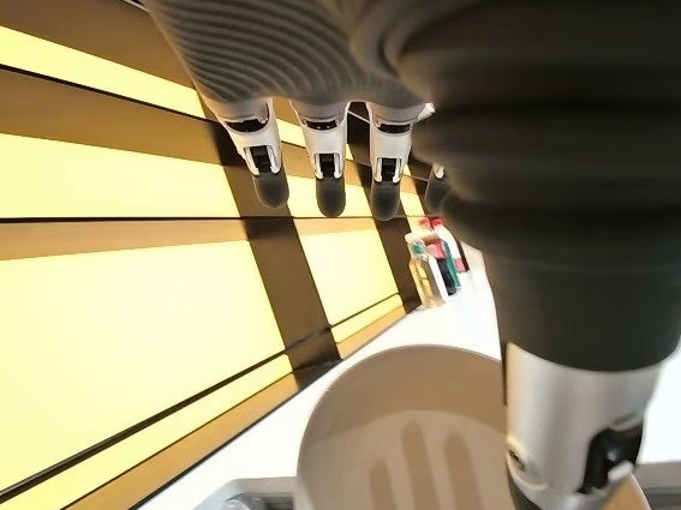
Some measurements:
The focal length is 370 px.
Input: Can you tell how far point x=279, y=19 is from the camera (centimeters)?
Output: About 7.7 centimeters.
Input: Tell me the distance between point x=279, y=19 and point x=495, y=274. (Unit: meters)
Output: About 0.065 meters.
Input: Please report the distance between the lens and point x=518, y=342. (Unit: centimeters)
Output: About 7.7 centimeters.
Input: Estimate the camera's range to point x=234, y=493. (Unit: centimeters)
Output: About 40.7 centimeters.
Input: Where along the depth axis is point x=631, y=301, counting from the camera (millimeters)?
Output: About 62 millimeters.
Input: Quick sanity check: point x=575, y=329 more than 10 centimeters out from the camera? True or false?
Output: False.
